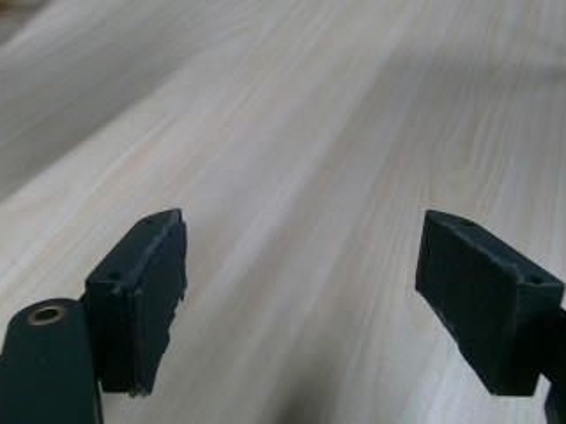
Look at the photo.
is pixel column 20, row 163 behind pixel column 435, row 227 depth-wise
Yes

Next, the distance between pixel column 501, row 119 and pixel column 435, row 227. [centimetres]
17.7

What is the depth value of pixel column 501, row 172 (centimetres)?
20.7

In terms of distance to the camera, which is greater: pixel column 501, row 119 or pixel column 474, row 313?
pixel column 501, row 119

